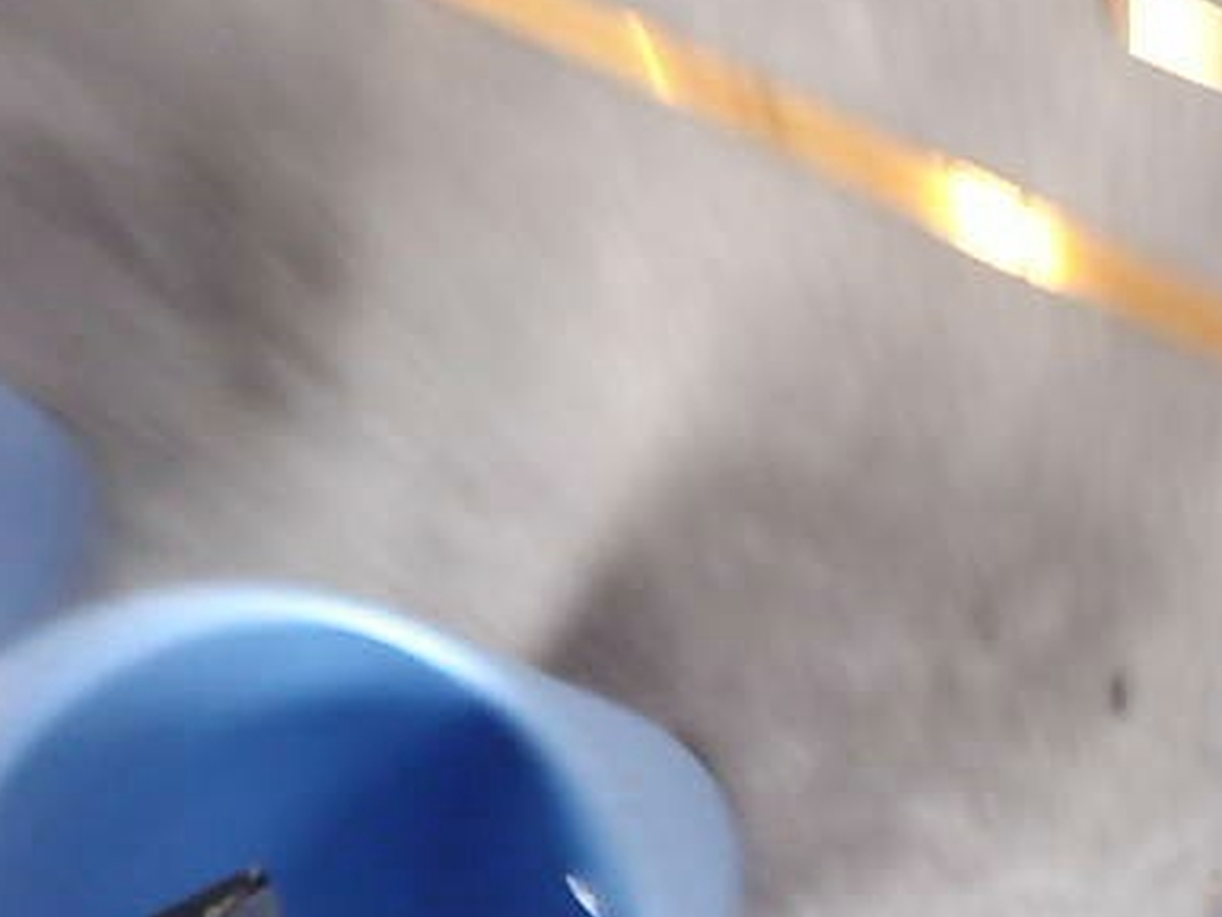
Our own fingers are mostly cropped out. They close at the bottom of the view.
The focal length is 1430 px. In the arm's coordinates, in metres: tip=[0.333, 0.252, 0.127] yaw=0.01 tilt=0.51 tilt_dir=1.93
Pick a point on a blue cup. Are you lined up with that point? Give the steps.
Blue cup: at (501, 861)
Going straight down, the gripper lands at: (885, 859)
Gap right in the picture ~ -0.066 m
Gap up in the picture ~ -0.001 m
Picture right, in the arm's axes = (cos(yaw), sin(yaw)) = (cos(0.01), sin(0.01)) = (1.000, 0.010)
Picture up, in the arm's axes = (-sin(yaw), cos(yaw)) = (-0.010, 1.000)
Move = gap right * picture right + gap up * picture up = -0.066 * (1.000, 0.010) + (-0.001) * (-0.010, 1.000) = (-0.066, -0.002) m
New position = tip + move = (0.333, 0.252) + (-0.066, -0.002) = (0.267, 0.250) m
Distance to move = sqrt((-0.066)**2 + (-0.002)**2) = 0.066 m
Lined up (within 0.02 m)? 0.066 >= 0.02, so no
